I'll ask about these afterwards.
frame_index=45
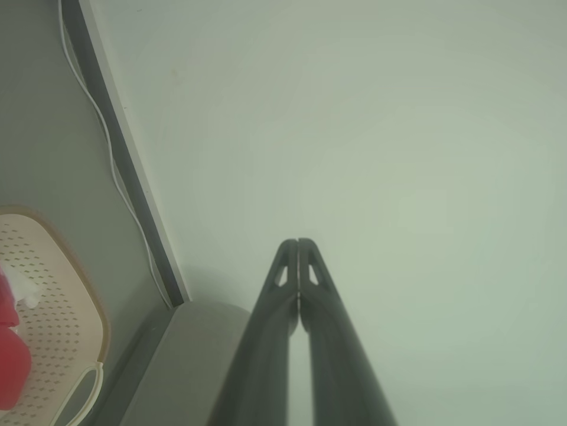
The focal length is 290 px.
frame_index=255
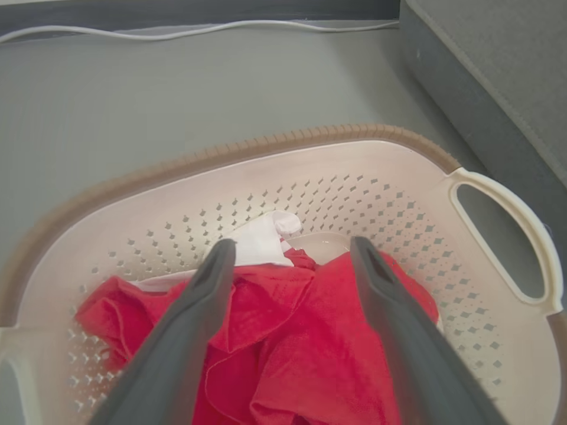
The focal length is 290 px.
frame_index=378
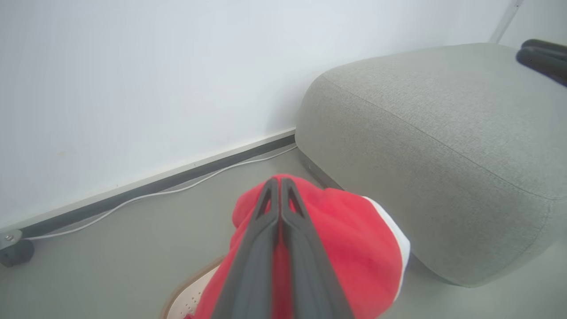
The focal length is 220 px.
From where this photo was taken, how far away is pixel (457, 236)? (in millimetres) 356
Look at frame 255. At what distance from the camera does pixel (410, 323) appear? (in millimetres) 66
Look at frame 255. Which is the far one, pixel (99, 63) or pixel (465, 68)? pixel (99, 63)
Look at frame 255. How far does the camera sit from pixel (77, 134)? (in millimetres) 341
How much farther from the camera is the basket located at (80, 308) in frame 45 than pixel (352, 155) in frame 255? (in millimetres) 241
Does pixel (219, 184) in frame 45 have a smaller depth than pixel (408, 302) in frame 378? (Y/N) N.
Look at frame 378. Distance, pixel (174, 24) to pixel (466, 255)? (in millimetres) 704
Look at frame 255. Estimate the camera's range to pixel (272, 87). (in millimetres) 451
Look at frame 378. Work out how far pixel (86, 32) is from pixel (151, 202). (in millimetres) 440
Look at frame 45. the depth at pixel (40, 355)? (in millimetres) 463
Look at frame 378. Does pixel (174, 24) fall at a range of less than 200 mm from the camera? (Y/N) N.
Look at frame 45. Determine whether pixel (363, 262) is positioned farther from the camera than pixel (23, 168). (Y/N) Y.
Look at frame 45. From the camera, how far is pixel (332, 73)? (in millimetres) 619
